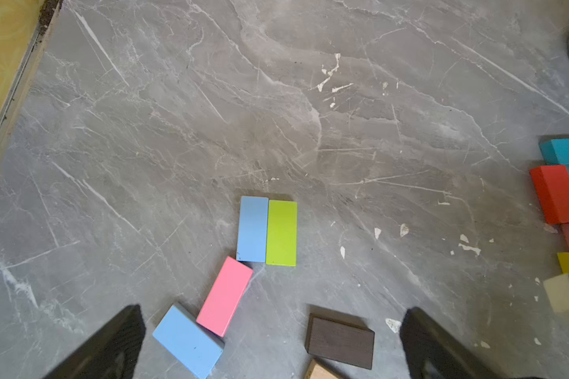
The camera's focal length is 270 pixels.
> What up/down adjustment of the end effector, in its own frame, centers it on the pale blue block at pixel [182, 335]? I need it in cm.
14.4 cm down
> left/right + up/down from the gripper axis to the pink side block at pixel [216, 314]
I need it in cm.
4.7 cm to the left, 13.3 cm down
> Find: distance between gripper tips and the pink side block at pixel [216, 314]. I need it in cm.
roughly 17.3 cm
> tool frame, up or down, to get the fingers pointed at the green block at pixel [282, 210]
down
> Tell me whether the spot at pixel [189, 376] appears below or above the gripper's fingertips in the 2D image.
below
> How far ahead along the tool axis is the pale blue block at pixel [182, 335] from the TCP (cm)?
roughly 8.8 cm
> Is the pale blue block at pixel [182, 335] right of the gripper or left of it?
left
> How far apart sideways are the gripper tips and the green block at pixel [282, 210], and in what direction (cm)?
1.6 cm to the right
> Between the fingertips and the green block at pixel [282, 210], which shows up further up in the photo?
the green block at pixel [282, 210]
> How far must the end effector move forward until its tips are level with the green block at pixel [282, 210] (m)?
roughly 0.165 m
